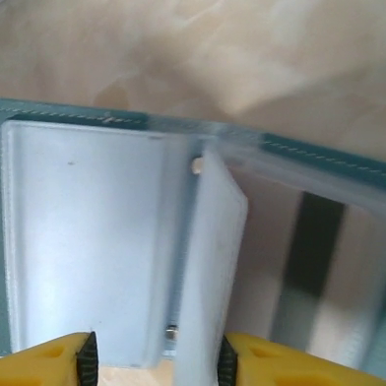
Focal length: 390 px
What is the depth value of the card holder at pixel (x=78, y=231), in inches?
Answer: Depth: 5.1 in.
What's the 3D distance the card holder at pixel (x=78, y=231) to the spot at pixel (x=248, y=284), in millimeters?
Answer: Around 59 mm, point to point.
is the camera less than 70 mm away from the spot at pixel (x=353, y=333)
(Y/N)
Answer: N.
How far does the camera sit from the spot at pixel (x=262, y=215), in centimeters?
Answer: 11.9 cm, roughly.
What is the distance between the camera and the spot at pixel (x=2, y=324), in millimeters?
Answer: It's about 140 mm away.
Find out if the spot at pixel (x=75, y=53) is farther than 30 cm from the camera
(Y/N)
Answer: N.
